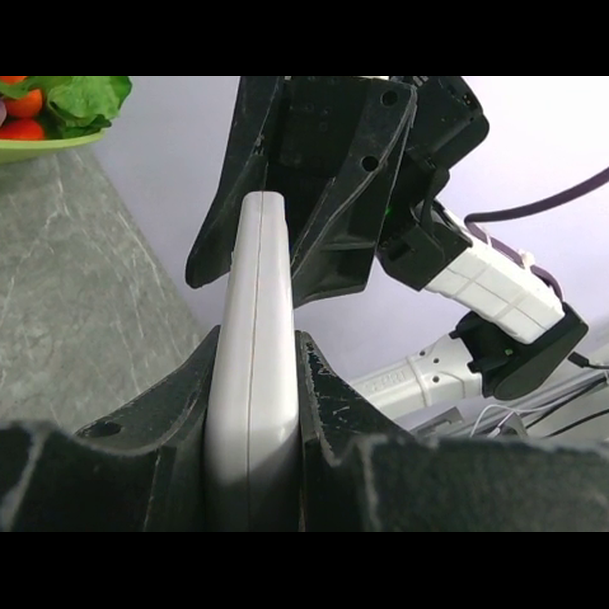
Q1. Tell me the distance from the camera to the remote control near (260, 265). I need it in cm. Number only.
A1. 13.0

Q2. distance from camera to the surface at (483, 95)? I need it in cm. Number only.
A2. 78.2

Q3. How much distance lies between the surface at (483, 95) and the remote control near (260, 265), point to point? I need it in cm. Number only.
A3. 78.5

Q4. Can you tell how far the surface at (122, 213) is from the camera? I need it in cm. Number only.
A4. 75.3

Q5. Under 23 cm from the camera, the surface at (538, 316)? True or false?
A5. false

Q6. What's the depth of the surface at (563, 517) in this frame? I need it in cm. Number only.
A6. 3.3

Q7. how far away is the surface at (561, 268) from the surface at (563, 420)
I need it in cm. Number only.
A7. 25.7

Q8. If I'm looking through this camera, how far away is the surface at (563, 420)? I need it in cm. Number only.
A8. 84.4

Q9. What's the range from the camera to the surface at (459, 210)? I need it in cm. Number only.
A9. 83.1

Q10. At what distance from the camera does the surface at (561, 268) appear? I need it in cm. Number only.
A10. 86.7

